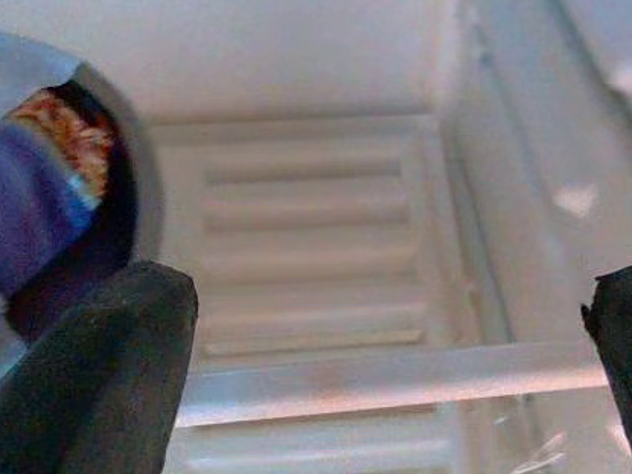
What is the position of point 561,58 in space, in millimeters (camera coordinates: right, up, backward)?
(90, 66, -220)

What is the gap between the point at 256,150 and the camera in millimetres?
360

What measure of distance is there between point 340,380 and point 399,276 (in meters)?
0.191

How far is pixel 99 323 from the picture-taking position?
0.075m

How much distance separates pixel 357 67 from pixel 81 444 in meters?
0.284

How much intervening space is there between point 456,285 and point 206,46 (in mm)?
174

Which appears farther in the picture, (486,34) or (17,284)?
(486,34)

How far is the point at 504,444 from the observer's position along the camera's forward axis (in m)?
0.264

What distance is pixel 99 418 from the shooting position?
0.065 metres

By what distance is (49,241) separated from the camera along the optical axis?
15.5 centimetres

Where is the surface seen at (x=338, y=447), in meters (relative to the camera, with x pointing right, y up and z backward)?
(0.010, -0.092, -0.266)

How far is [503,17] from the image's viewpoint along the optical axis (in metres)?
0.270

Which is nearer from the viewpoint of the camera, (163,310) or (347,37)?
(163,310)

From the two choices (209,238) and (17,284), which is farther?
(209,238)

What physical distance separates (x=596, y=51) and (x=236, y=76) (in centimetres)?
18.8

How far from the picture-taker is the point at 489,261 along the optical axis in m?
0.318

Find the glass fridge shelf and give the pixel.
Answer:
(373,374)

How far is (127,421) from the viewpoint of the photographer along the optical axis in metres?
0.072
